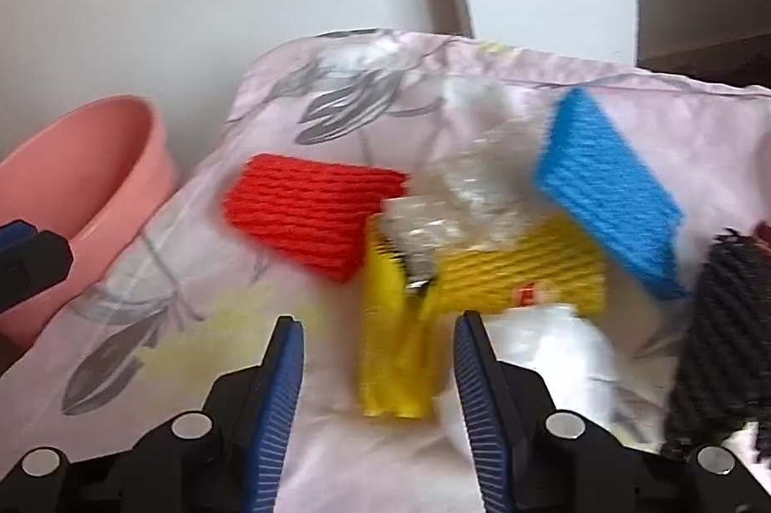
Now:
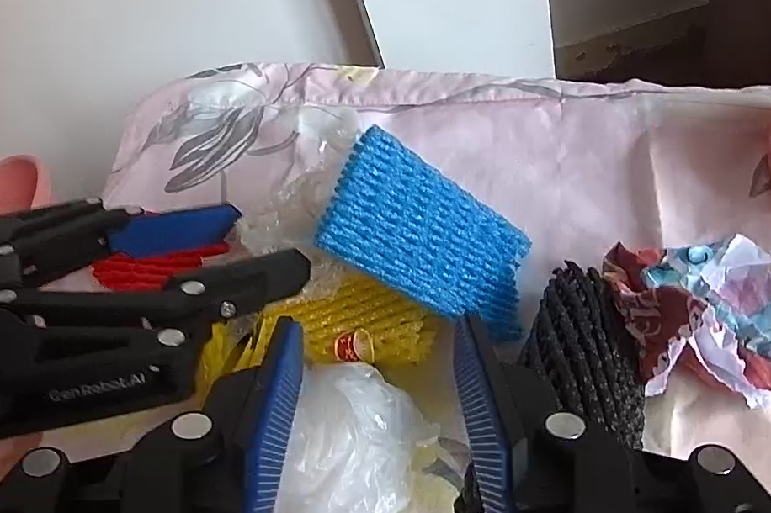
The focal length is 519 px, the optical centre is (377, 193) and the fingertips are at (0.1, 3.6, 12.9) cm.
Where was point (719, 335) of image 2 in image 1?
out of view
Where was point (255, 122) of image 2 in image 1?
[394, 85]
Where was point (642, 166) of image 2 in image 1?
[768, 161]
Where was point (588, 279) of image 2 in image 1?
[750, 244]
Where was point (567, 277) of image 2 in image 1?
[732, 241]
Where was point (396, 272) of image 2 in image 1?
[598, 221]
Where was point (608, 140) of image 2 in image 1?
[739, 135]
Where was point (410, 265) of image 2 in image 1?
[606, 217]
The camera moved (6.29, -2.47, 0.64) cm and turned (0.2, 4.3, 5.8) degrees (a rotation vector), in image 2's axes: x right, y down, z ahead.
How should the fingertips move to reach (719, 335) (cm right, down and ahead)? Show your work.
In image 1: out of view, so can't triangulate
Estimated depth ≈ 13.7 cm
Right of the camera ≈ 11.1 cm
Down from the camera ≈ 4.6 cm
From the fingertips = (right, down, depth) - fingertips = (11.1, 4.6, 13.7) - (0.1, 3.6, 12.9) = (11.0, 1.0, 0.8) cm
Is that point where the fingertips would close? no
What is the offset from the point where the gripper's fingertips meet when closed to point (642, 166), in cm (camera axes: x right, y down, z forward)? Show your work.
In image 1: (768, 161)
Lens distortion: too large to triangulate
Estimated depth ≈ 23.2 cm
Right of the camera ≈ 13.1 cm
Down from the camera ≈ -1.3 cm
From the fingertips = (right, down, depth) - fingertips = (13.1, -1.3, 23.2) - (0.1, 3.6, 12.9) = (13.0, -4.9, 10.3) cm
Is that point where the fingertips would close? no
